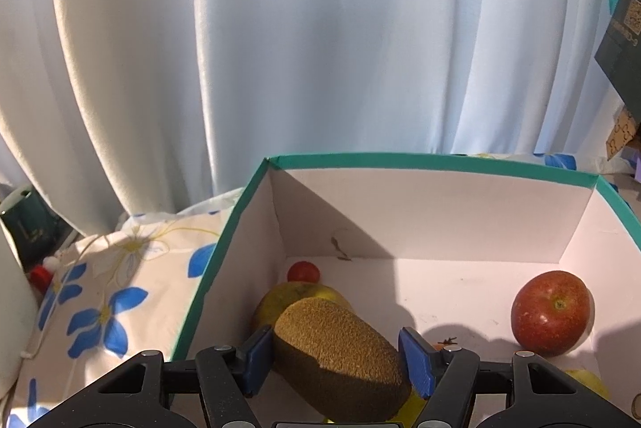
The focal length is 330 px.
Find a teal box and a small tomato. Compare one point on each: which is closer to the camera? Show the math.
Teal box: at (424, 160), depth: about 22.9 cm
Small tomato: at (304, 273), depth: about 26.6 cm
Comparison: 22.9 < 26.6
Closer to the camera: teal box
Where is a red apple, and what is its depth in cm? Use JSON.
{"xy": [552, 318], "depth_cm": 19.3}
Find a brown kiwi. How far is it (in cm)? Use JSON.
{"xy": [339, 353], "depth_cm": 12.3}
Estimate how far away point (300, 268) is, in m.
0.268
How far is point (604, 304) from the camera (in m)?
0.205
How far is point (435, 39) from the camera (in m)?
0.328
